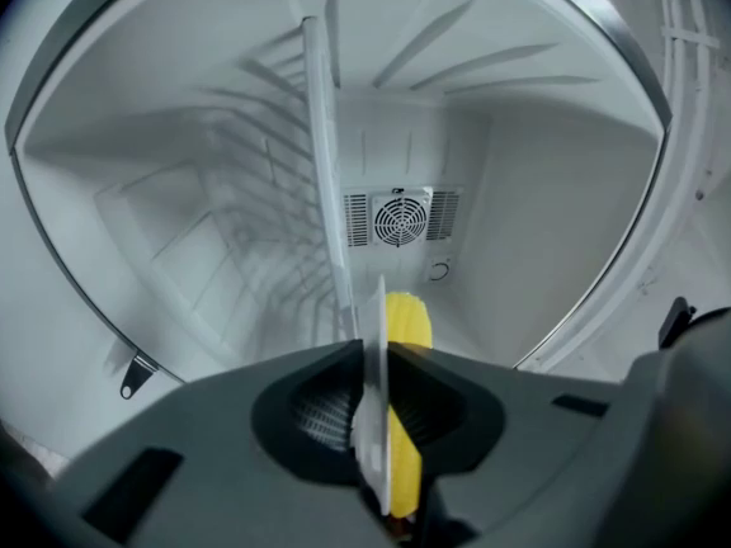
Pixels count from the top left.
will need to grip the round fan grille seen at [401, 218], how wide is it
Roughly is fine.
I'd say 8 cm.

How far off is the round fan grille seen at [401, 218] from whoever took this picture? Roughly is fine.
I'd estimate 28 cm.

